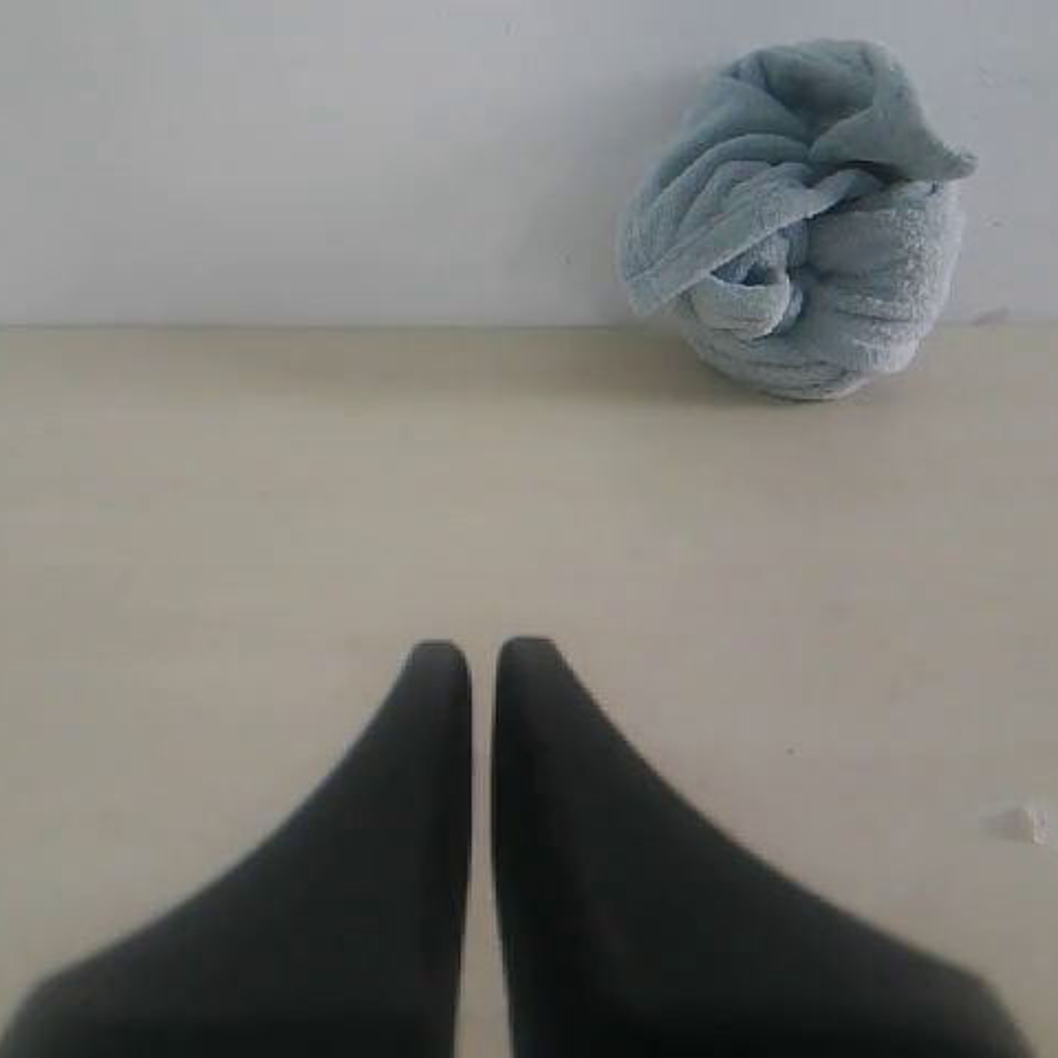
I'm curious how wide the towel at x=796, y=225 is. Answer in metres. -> Probably around 0.158 m.
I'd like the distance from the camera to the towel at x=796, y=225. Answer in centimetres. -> Roughly 54.5 cm.
